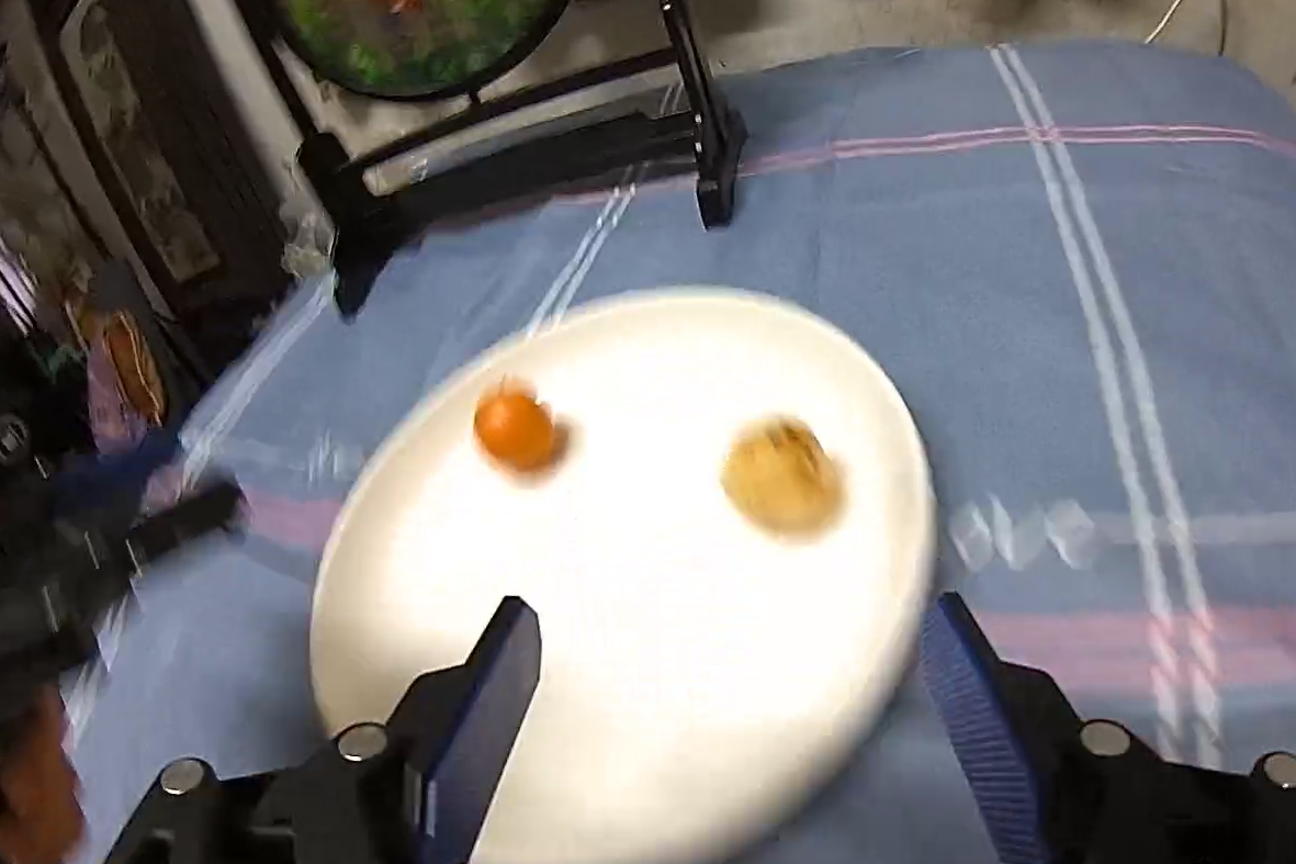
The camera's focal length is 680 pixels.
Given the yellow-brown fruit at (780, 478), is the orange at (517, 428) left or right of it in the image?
Left
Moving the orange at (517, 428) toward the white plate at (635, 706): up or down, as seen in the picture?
Down
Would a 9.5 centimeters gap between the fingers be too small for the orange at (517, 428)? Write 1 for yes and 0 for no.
0
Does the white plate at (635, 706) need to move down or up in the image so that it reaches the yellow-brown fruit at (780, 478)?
Up
